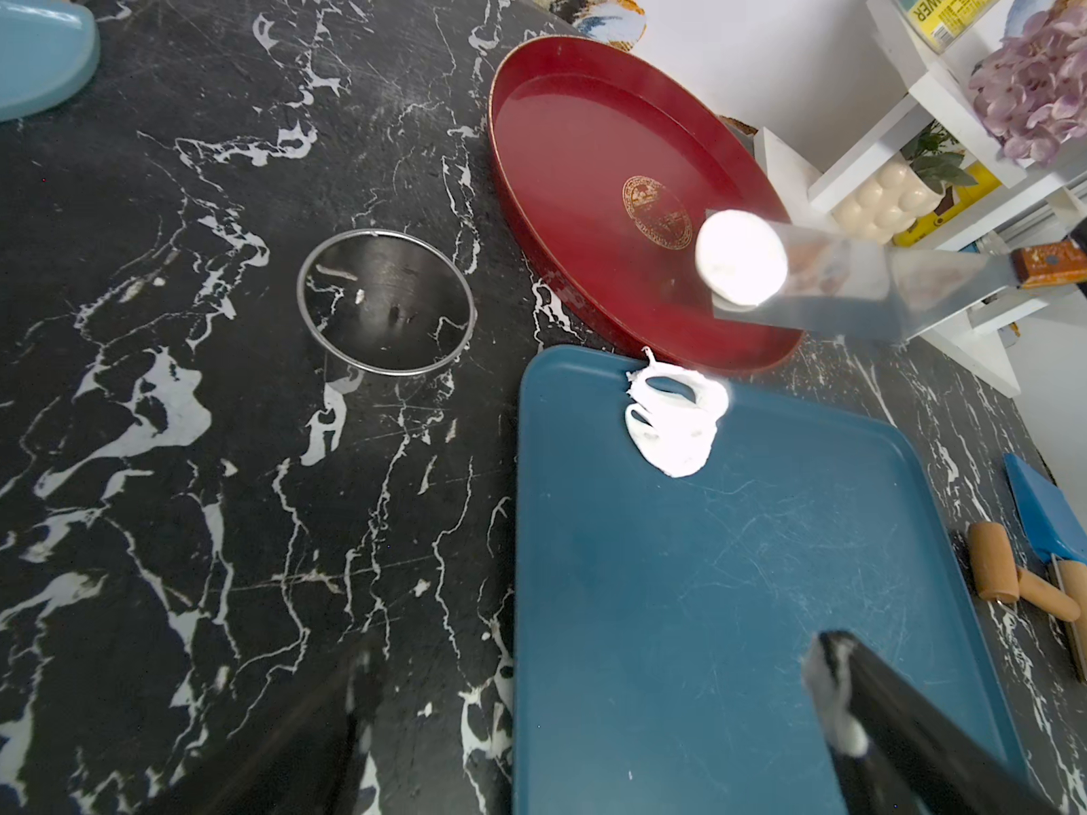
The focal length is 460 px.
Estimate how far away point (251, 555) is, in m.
0.171
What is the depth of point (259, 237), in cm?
21.8
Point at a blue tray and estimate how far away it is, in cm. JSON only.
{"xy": [681, 584], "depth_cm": 25.2}
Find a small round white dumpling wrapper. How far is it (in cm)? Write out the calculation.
Pixel: (740, 256)
Opposite edges: (704, 221), (776, 293)
Span in the image = √((776 - 704)² + (293 - 221)²) = 102 px
True span ≈ 6.0 cm
Depth = focal length × true span / span in the image = 460 × 6.0 / 102 = 27.1 cm
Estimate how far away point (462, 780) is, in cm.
17.6
